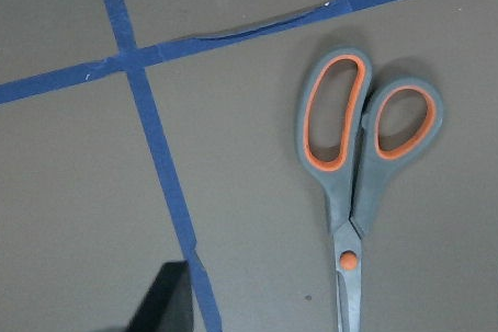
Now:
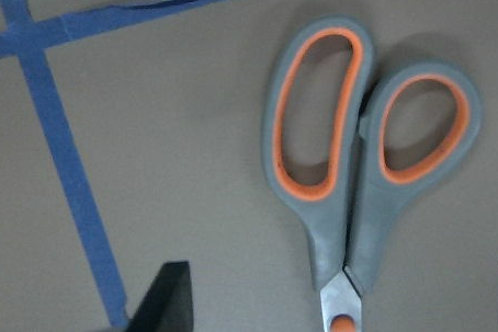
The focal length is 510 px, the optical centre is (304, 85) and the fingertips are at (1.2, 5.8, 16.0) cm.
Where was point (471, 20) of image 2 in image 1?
[437, 48]
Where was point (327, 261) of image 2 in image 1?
[339, 213]
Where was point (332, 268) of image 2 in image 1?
[342, 218]
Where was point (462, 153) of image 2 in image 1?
[430, 139]
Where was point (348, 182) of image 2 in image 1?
[354, 159]
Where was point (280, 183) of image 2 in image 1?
[307, 159]
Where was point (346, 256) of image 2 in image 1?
[351, 210]
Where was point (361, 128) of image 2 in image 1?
[363, 122]
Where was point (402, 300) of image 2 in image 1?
[389, 241]
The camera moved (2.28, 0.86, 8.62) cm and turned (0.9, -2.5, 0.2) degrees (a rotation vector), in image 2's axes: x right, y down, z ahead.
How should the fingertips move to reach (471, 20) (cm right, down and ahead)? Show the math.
In image 1: (437, 48)
Lens distortion: small
Without the rotation = (437, 48) rotated by (-0.9, 2.5, -0.2) degrees = (461, 55)
Shift in y = 55 − 20 = 35 px
Pixels from centre = 55 − 85 = -30 px
Depth = (focal length × move down − pixels from centre × move ahead) / shift = (510 × 0.86 − (-30) × 8.62) / 35 = (438.6 − (-258.6)) / 35 = 697.2 / 35 = 19.9 cm
Right of the camera = (x − centre x) × depth / focal length = (471 − 304) × 19.9 / 510 = 6.5 cm
Down from the camera = (y − centre y) × depth / focal length = (20 − 85) × 19.9 / 510 = -2.5 cm
From the fingertips = (right, down, depth) − fingertips = (6.5, -2.5, 19.9) − (1.2, 5.8, 16.0) = (5.3, -8.3, 3.9) cm
Between the fingers? no
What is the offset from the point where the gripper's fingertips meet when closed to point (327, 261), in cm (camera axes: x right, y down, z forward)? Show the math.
In image 1: (339, 213)
Lens distortion: small
Without the rotation = (339, 213) rotated by (-0.9, 2.5, -0.2) degrees = (362, 222)
Shift in y = 222 − 261 = -39 px
Pixels from centre = 222 − 85 = 137 px
Depth = (focal length × move down − pixels from centre × move ahead) / shift = (510 × 0.86 − 137 × 8.62) / (-39) = (438.6 − 1180.94) / (-39) = -742.34 / (-39) = 19.0 cm
Right of the camera = (x − centre x) × depth / focal length = (327 − 304) × 19.0 / 510 = 0.9 cm
Down from the camera = (y − centre y) × depth / focal length = (261 − 85) × 19.0 / 510 = 6.6 cm
From the fingertips = (right, down, depth) − fingertips = (0.9, 6.6, 19.0) − (1.2, 5.8, 16.0) = (-0.3, 0.8, 3.0) cm
Between the fingers? no
